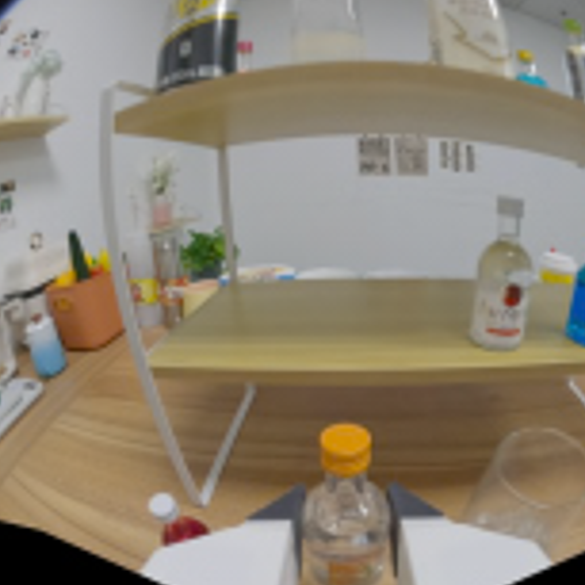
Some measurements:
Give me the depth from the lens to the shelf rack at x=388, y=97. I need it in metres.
It's 0.171 m away.

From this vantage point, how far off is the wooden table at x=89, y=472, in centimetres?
29.5 cm or so.

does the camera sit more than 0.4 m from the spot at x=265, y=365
no

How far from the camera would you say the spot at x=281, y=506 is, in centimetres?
The depth is 9.8 cm.

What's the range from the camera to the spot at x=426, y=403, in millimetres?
Approximately 382 mm.

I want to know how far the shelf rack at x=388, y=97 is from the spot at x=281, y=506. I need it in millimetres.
Estimated: 214 mm.

